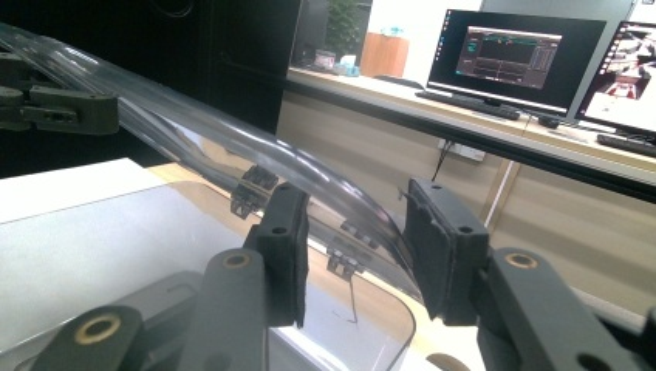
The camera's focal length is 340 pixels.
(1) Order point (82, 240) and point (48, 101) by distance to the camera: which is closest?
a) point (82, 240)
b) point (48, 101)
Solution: b)
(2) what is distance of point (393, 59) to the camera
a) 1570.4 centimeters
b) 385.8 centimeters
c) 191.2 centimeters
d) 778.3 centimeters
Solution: b)
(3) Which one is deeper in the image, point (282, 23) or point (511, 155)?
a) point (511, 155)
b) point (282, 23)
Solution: b)
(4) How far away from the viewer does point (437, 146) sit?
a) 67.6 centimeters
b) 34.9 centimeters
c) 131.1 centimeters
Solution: c)
